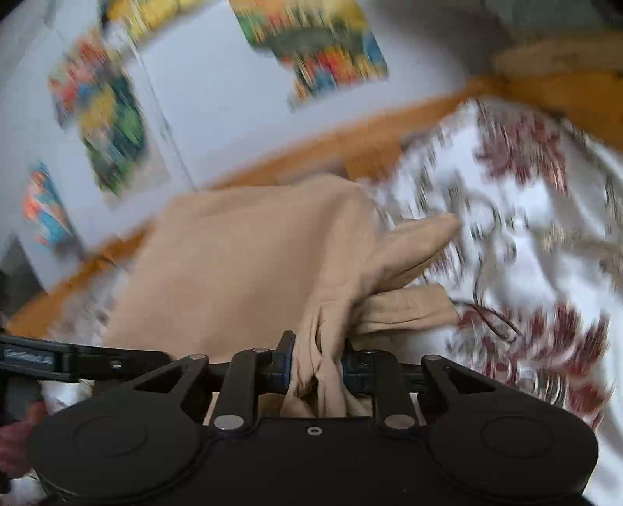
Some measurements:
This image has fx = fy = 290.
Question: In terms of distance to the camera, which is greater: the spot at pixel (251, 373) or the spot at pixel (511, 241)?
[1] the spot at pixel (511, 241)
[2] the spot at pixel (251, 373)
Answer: 1

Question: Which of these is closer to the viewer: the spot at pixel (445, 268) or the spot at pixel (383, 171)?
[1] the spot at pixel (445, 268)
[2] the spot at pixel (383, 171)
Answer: 1

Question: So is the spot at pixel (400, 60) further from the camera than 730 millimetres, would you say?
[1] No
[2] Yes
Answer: 1

